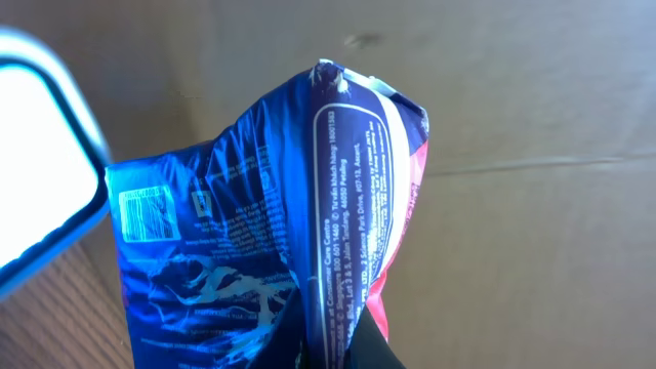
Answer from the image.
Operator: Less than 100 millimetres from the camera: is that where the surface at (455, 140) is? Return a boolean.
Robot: false
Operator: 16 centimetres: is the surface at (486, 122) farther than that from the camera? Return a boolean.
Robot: true
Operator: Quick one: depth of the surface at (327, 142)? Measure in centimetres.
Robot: 7.3 centimetres
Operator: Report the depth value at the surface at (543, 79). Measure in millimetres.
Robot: 213 millimetres
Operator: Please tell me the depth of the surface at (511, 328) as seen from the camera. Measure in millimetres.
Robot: 330 millimetres
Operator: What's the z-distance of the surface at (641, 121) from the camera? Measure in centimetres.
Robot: 22.5 centimetres
